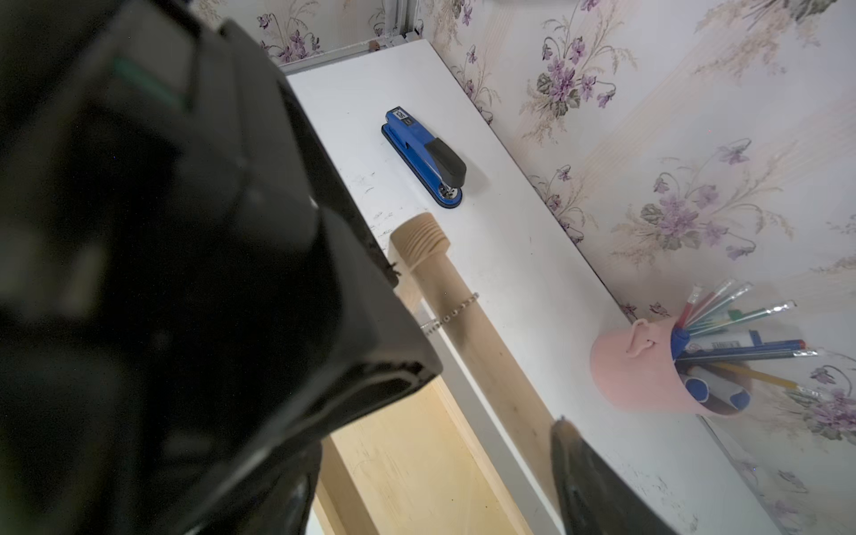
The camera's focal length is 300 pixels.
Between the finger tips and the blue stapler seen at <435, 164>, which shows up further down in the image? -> the finger tips
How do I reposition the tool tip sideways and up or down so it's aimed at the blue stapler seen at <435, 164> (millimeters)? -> 3 millimetres to the right; 23 millimetres up
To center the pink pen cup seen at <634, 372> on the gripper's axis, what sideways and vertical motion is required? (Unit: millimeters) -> 218 millimetres to the right; 153 millimetres down
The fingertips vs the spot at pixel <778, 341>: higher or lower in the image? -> lower
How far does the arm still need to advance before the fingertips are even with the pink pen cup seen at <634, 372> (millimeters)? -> 181 millimetres
